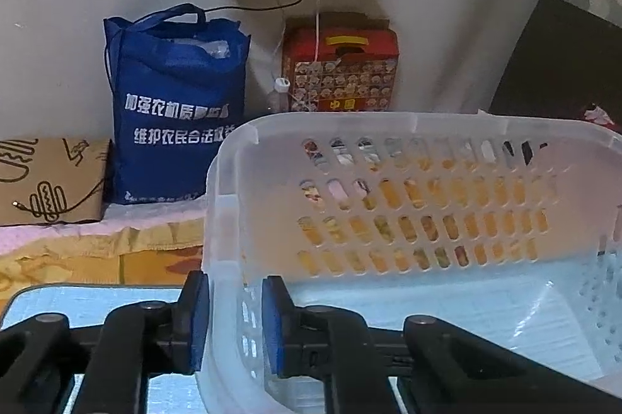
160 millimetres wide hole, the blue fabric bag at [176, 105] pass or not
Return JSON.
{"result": false}
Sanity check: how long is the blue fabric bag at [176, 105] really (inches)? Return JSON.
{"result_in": 14}
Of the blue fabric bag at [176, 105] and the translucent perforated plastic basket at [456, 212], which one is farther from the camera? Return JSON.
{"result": "blue fabric bag"}
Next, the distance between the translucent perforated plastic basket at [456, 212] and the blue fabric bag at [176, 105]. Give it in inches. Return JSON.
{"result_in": 24}
